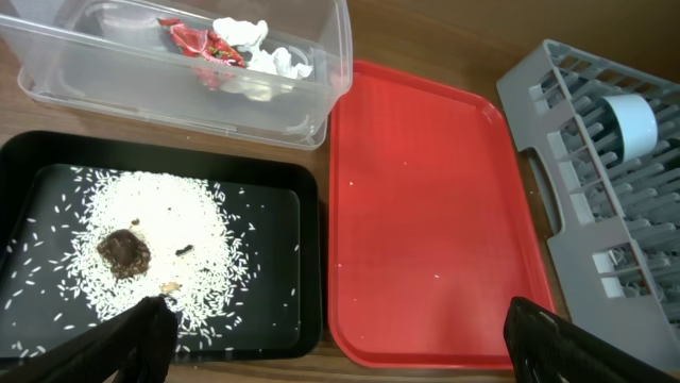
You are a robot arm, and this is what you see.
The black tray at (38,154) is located 0.344 m from the end effector's fingertips.
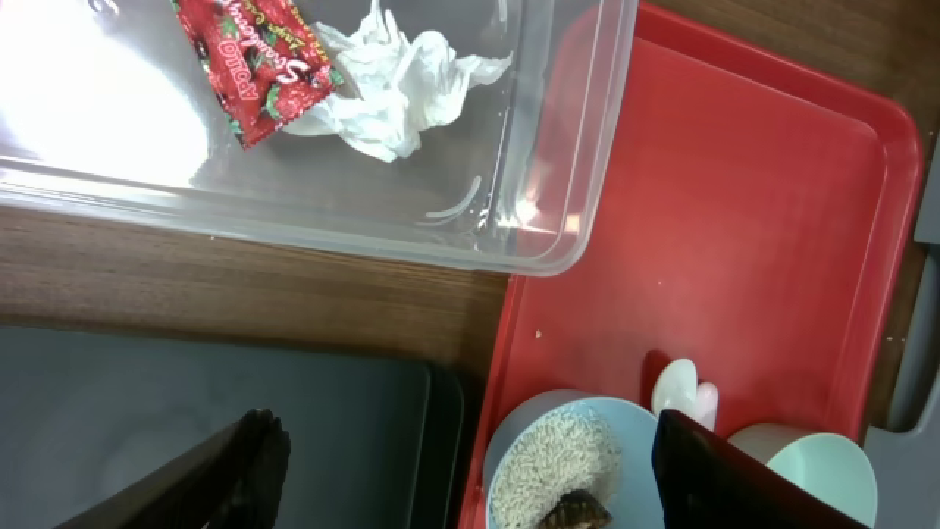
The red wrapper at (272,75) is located 0.191 m from the end effector's fingertips.
